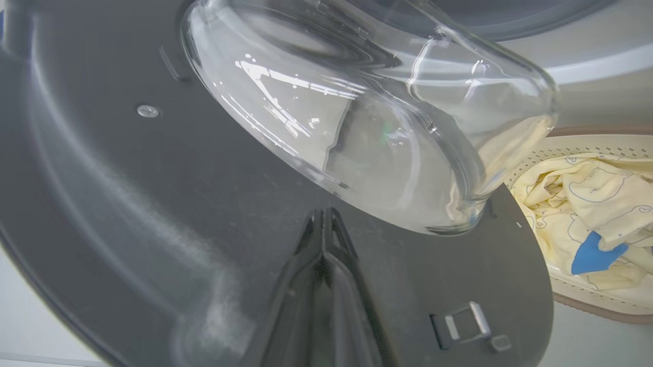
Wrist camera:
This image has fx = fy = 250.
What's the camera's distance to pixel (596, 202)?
Its depth is about 0.354 metres.

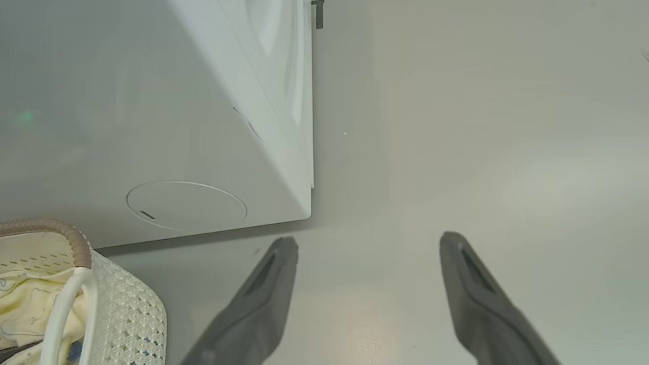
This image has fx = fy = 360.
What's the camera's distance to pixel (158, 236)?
Its depth is about 0.404 metres.

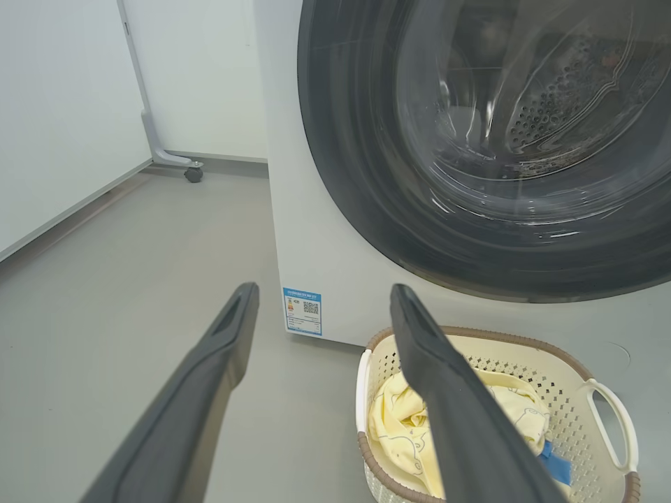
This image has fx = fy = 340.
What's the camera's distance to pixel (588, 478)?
Its depth is about 0.385 metres.

